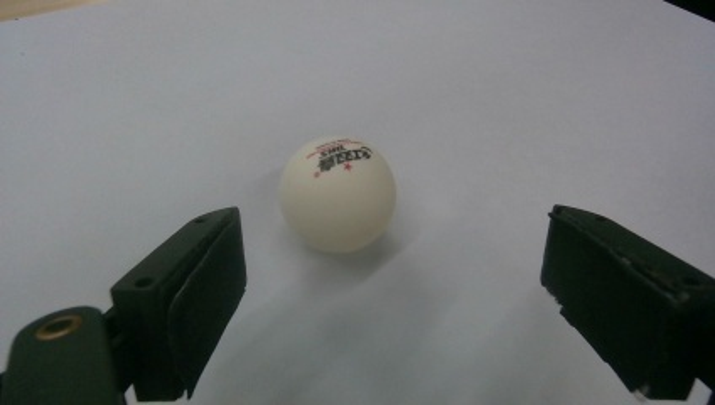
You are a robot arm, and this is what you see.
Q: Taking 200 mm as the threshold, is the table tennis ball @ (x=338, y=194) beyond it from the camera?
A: no
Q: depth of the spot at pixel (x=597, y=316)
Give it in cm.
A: The camera is 6.8 cm from the spot at pixel (x=597, y=316).
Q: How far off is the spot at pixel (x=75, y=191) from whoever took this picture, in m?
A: It's 0.140 m away.
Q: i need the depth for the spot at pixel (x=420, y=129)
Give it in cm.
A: About 17.6 cm.
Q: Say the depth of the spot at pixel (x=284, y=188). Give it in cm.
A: Depth: 11.4 cm.
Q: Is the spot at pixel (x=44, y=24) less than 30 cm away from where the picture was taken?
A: yes
